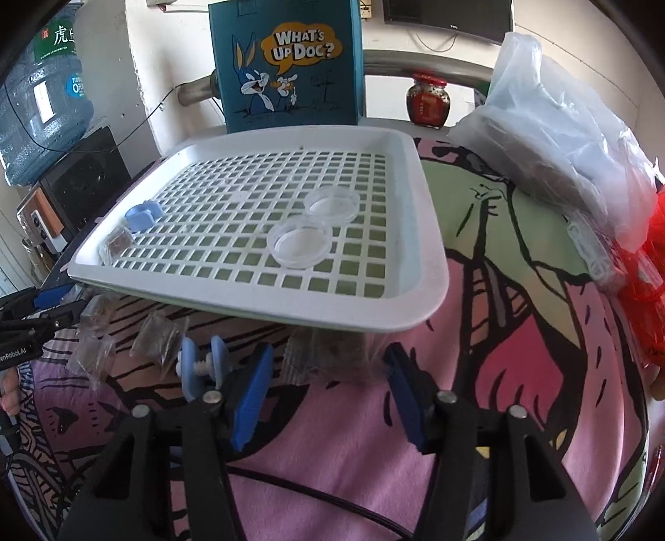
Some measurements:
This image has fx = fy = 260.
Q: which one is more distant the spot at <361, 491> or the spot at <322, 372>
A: the spot at <322, 372>
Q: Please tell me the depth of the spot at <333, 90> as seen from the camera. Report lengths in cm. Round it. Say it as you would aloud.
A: thirty-four centimetres
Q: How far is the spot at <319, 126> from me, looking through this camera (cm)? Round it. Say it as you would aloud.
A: twenty-seven centimetres
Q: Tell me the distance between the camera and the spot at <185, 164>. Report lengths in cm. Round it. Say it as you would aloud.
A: twenty-nine centimetres
